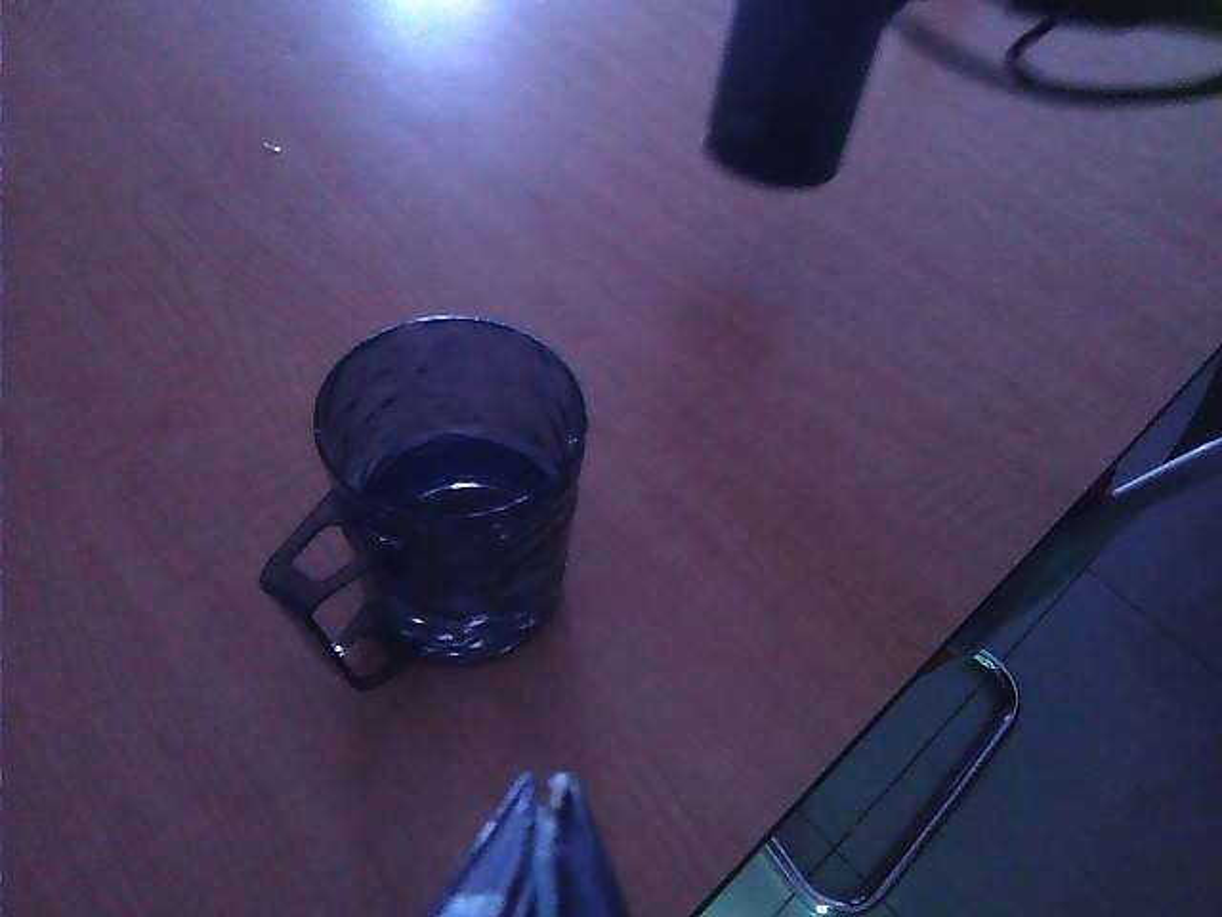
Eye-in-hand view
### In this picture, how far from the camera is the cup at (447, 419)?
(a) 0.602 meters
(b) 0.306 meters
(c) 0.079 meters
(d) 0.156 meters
(b)

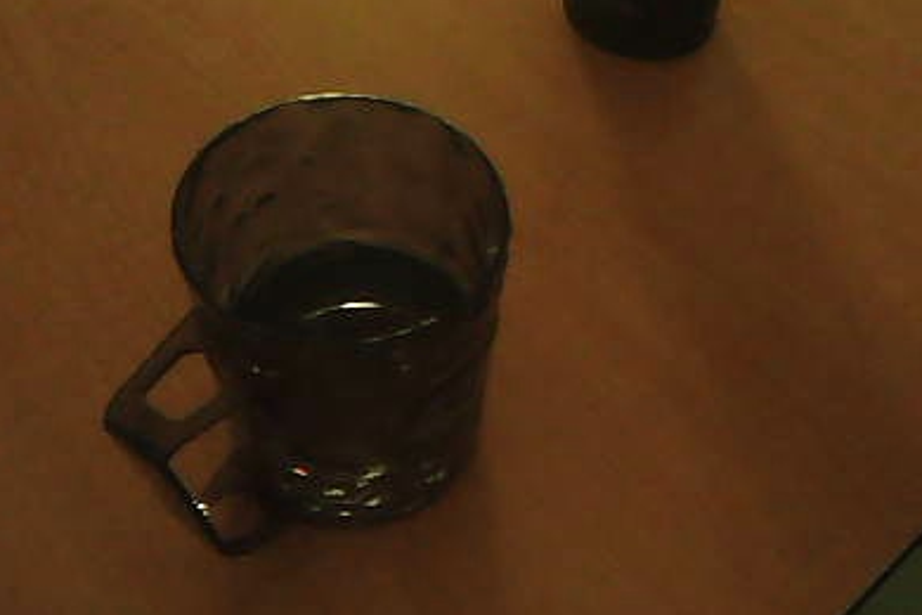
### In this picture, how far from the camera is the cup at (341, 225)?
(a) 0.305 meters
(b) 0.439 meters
(a)

